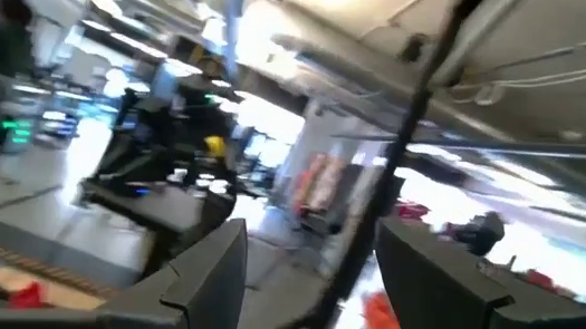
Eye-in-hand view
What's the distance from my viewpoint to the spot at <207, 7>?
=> approximately 4.300 m
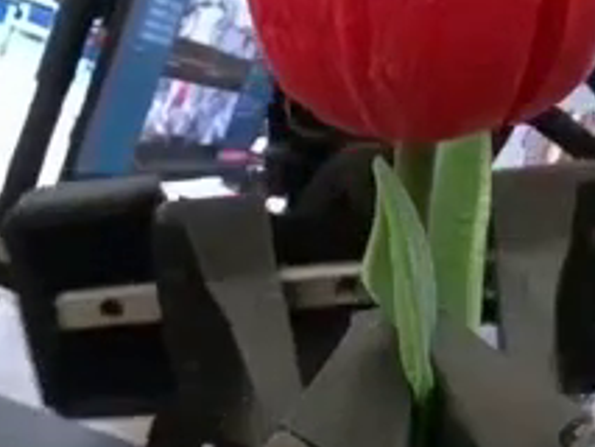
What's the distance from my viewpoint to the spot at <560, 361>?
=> approximately 0.176 m
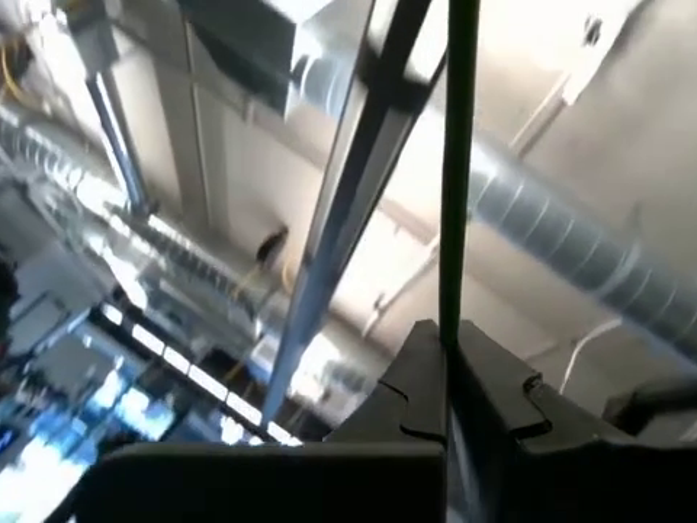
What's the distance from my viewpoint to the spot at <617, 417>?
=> approximately 0.733 m
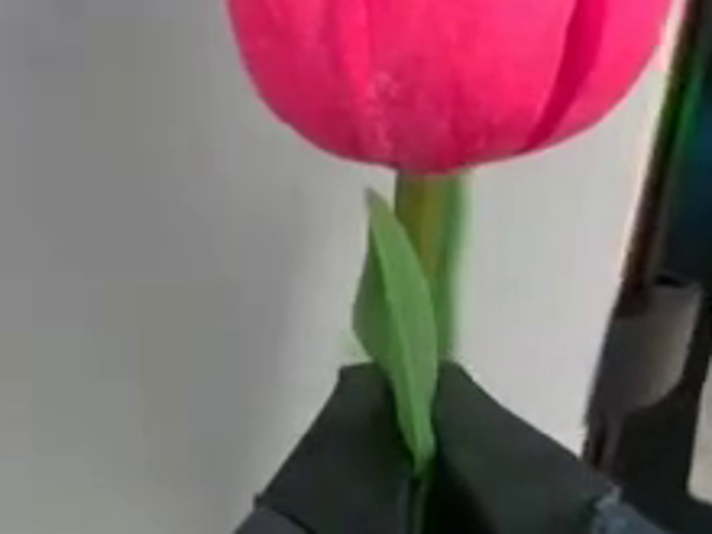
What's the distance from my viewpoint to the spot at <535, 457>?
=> approximately 0.082 m
